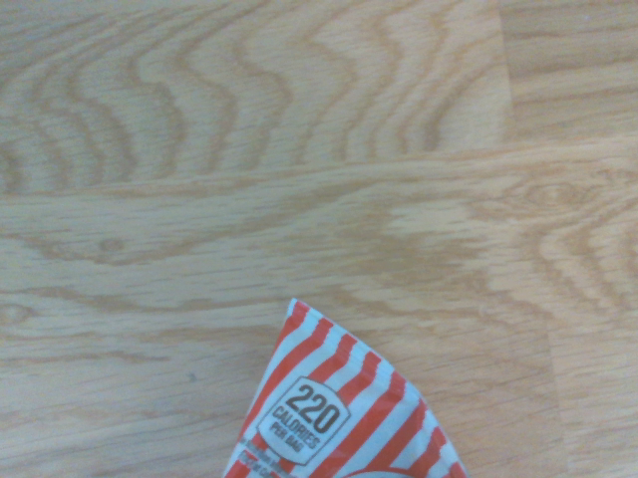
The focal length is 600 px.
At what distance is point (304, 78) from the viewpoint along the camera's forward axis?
0.172 meters

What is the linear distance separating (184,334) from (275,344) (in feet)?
0.080

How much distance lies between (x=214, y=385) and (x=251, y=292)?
0.086ft

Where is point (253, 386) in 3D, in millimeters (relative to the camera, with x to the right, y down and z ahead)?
(-18, 41, 161)

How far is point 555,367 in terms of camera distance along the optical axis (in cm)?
16.3

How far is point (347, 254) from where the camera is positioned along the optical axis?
166 mm

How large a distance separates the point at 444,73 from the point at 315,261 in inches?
2.56

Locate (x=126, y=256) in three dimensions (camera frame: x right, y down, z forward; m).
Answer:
(-0.053, 0.006, 0.164)

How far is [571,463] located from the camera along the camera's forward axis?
16.0cm

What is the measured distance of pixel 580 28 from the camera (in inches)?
6.88

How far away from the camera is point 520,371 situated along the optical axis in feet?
0.533

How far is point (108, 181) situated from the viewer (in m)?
0.167

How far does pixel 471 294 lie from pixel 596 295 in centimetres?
3.4

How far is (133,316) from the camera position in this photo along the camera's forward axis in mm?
162

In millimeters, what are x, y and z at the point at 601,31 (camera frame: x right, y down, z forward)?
(81, -58, 175)

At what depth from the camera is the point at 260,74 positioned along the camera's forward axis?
17.2cm

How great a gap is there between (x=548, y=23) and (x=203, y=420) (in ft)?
0.480

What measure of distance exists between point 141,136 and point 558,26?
12.3 centimetres
